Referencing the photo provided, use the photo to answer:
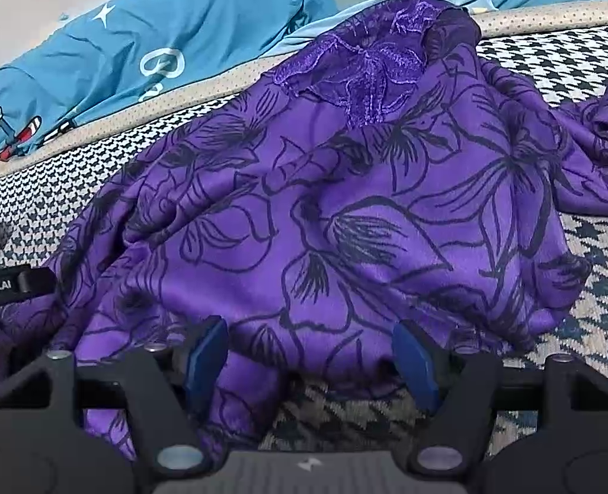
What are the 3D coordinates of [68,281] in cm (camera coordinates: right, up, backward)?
(-20.7, -3.3, -34.9)

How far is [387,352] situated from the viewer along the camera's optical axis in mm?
165

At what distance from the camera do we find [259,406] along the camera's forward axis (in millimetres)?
211

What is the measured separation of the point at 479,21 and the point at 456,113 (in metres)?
0.278

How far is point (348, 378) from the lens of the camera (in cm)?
17.2

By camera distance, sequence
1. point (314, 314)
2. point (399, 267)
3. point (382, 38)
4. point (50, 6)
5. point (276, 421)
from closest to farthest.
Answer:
1. point (314, 314)
2. point (399, 267)
3. point (276, 421)
4. point (382, 38)
5. point (50, 6)

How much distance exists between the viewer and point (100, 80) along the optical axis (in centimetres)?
57.8

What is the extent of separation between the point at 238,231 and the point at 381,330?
94 millimetres

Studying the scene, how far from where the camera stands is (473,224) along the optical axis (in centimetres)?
19.0

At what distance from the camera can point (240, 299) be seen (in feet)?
0.620

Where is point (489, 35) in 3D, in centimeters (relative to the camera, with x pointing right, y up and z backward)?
(20.4, 22.9, -41.4)

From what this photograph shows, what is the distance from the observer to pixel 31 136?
672 millimetres

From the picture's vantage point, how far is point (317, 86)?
1.062 feet

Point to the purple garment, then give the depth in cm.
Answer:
(365,204), 21.7 cm

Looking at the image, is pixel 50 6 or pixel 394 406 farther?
pixel 50 6

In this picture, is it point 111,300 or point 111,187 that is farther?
point 111,187

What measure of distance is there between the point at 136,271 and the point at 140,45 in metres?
0.471

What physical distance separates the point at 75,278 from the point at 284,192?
0.238m
